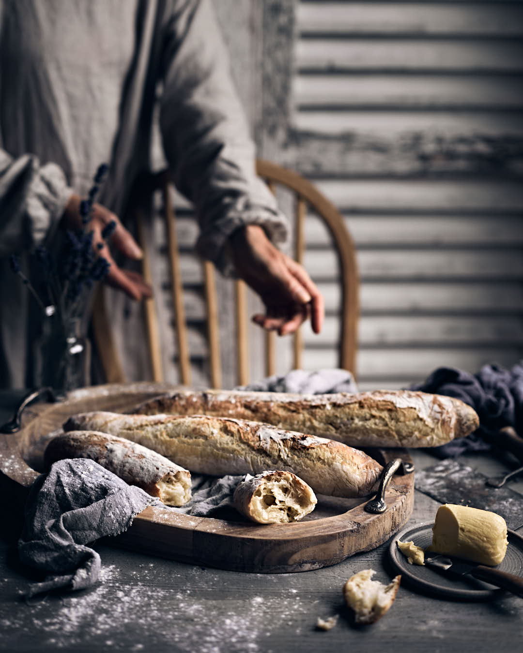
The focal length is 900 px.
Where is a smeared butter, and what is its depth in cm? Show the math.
Pixel: (469, 534)
Edges: (434, 524), (506, 544)
Apparent size = √((506 - 434)² + (544 - 524)²) = 75 px
True size ≈ 7.1 cm
Depth = focal length × true size / apparent size = 900 × 7.1 / 75 = 85.2 cm
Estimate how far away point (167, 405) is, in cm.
113.4
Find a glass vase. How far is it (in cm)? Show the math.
Pixel: (63, 356)
Edges: (59, 315), (63, 397)
Apparent size = √((63 - 59)² + (397 - 315)²) = 82 px
True size ≈ 11.8 cm
Depth = focal length × true size / apparent size = 900 × 11.8 / 82 = 129.5 cm
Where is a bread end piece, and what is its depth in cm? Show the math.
Pixel: (274, 497)
Edges: (233, 496), (316, 499)
Apparent size = √((316 - 233)² + (499 - 496)²) = 83 px
True size ≈ 8.3 cm
Depth = focal length × true size / apparent size = 900 × 8.3 / 83 = 90.0 cm
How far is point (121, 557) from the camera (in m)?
0.890
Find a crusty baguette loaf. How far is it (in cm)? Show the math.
Pixel: (336, 413)
Edges: (132, 410), (478, 423)
Apparent size = √((478 - 132)² + (423 - 410)²) = 346 px
True size ≈ 40.9 cm
Depth = focal length × true size / apparent size = 900 × 40.9 / 346 = 106.4 cm
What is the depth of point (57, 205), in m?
1.417
